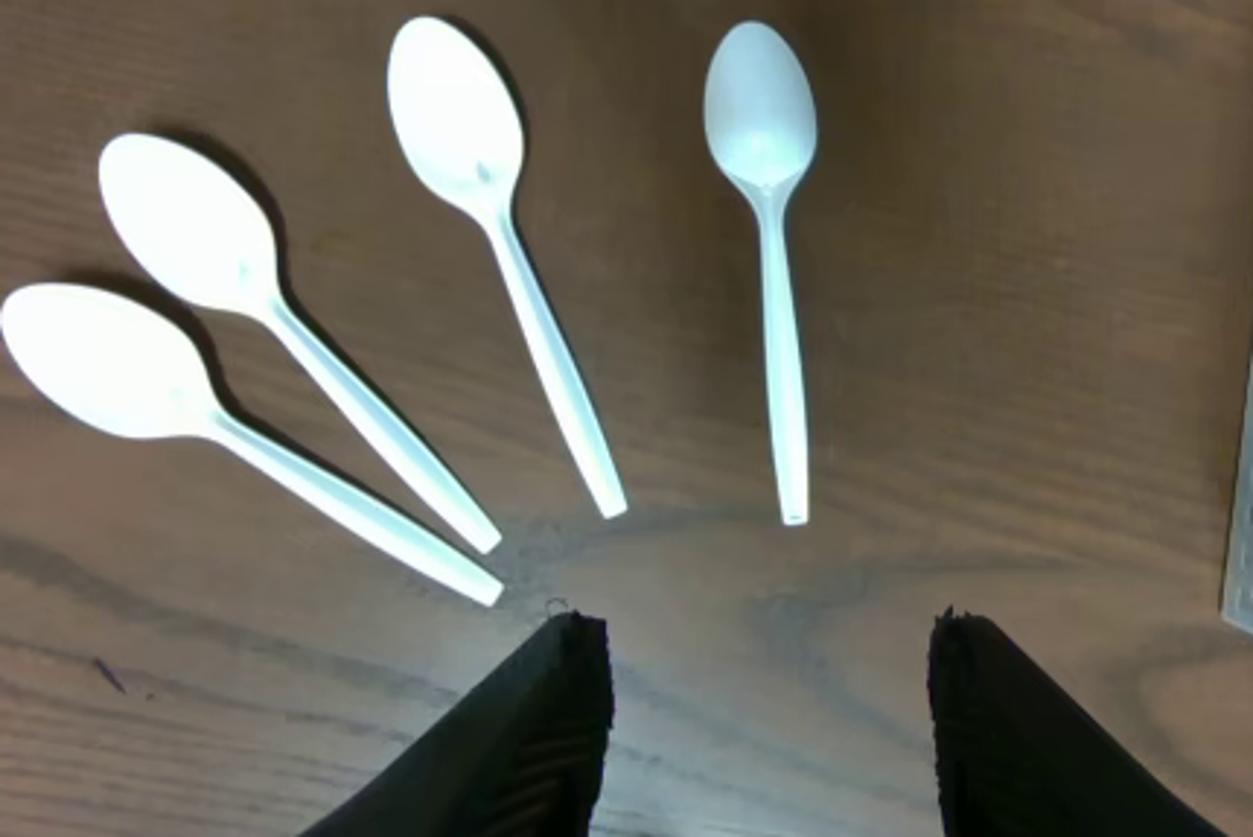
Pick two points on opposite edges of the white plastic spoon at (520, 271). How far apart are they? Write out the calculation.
True span ≈ 17.3 cm
Edge pixels: (414, 22), (623, 510)
Apparent span = √((623 - 414)² + (510 - 22)²) = 531 px
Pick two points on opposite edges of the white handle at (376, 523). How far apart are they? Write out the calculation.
True span ≈ 10.2 cm
Edge pixels: (217, 423), (496, 598)
Apparent span = √((496 - 217)² + (598 - 423)²) = 329 px
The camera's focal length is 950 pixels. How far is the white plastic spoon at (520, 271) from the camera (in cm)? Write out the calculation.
Distance from the camera = focal length × true span / apparent span = 950 × 17.3 / 531 = 31.0 cm
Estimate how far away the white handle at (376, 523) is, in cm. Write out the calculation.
Distance from the camera = focal length × true span / apparent span = 950 × 10.2 / 329 = 29.5 cm
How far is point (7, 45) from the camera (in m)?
0.303
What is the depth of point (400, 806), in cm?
5.8
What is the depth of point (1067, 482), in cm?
31.6
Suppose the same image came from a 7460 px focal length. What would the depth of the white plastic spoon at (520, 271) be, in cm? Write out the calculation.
Distance from the camera = focal length × true span / apparent span = 7460 × 17.3 / 531 = 243.0 cm
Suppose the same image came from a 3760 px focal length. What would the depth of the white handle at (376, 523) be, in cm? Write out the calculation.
Distance from the camera = focal length × true span / apparent span = 3760 × 10.2 / 329 = 116.6 cm
